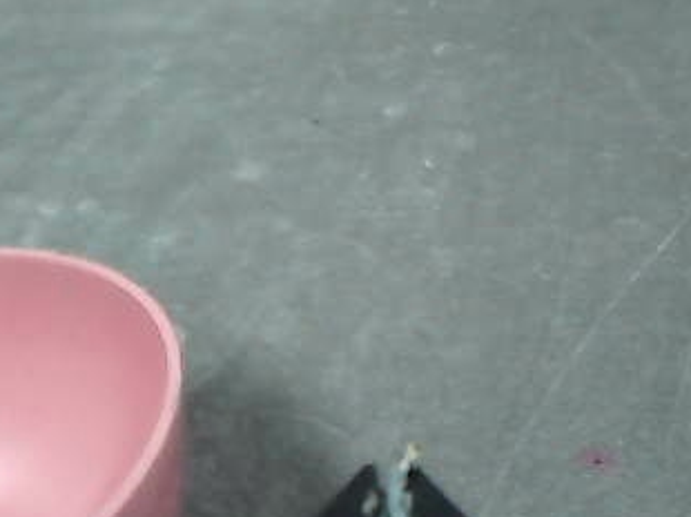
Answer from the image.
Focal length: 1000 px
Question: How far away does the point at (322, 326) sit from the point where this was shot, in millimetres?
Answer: 366

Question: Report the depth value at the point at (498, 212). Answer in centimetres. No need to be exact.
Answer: 42

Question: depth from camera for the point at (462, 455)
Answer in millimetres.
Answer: 302

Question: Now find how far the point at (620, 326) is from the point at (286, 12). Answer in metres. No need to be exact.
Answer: 0.39

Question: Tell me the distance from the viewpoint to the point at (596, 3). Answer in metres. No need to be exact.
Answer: 0.61

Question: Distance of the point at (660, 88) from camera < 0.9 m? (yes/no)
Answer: Yes

